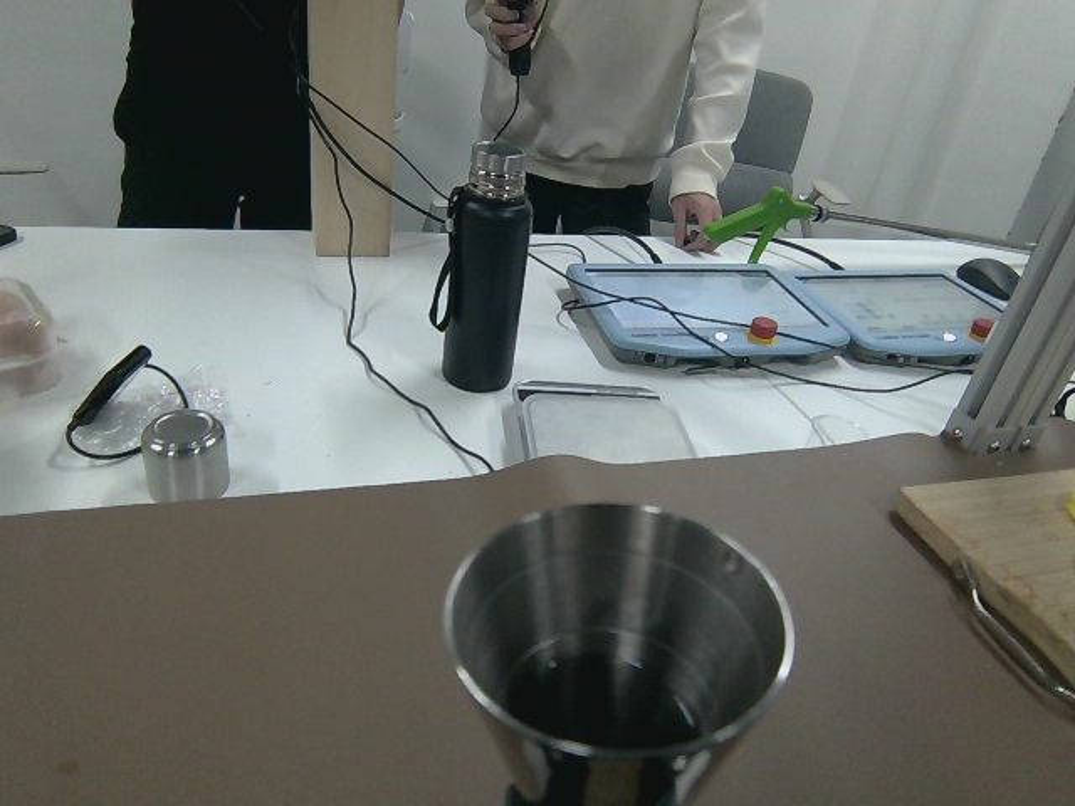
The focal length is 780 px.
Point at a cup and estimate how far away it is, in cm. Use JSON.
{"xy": [622, 638], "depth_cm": 19.6}
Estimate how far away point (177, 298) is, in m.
0.853
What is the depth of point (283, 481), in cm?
61.5
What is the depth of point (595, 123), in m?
1.286
